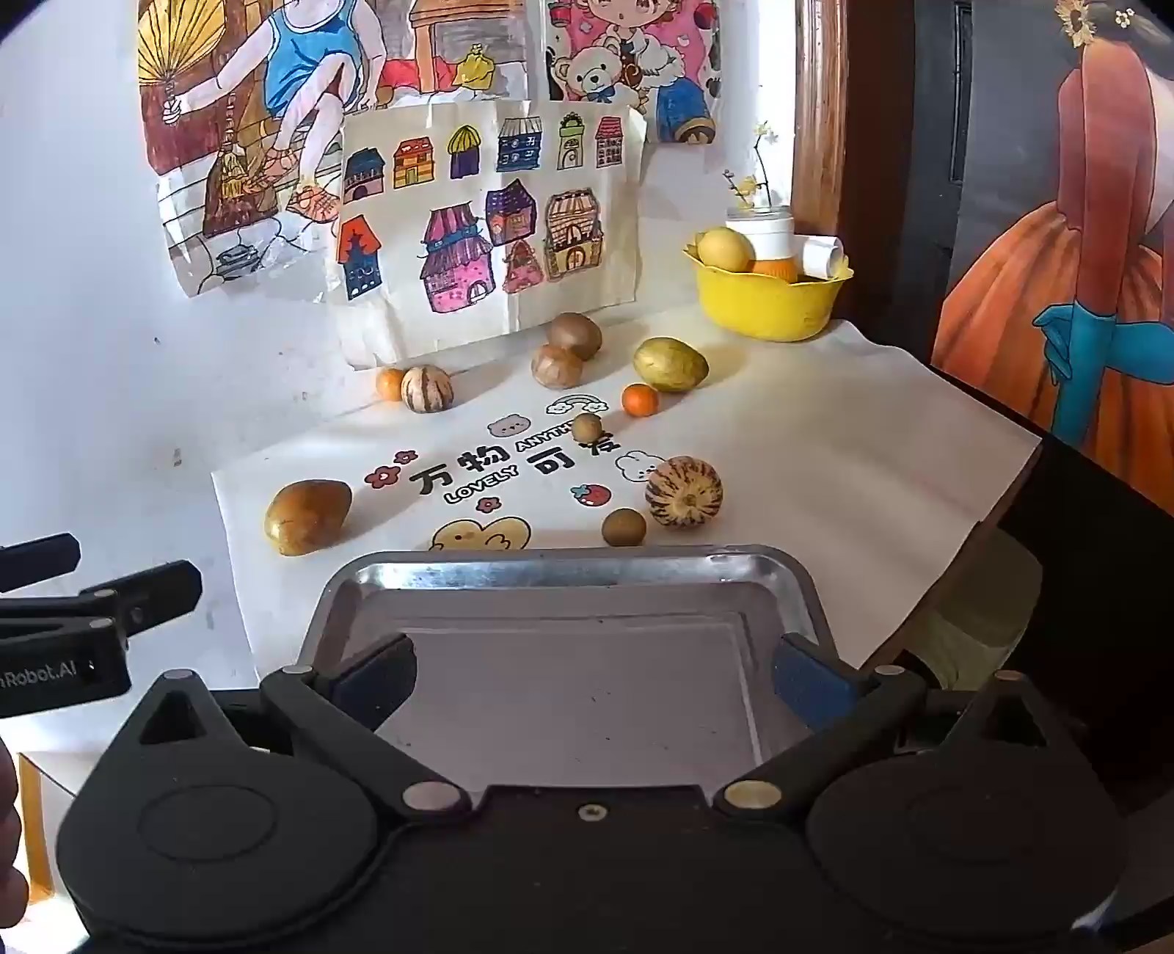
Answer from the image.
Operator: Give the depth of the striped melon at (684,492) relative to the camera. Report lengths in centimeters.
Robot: Approx. 36.6 cm.
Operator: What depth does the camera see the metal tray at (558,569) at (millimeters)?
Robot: Approx. 341 mm.
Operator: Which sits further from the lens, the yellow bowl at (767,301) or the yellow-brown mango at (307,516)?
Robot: The yellow bowl.
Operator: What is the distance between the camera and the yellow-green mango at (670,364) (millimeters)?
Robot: Approx. 511 mm.
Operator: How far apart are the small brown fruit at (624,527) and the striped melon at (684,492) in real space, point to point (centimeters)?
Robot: Approx. 4.7 cm.
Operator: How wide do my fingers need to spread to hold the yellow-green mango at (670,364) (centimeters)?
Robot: Approx. 7.0 cm.
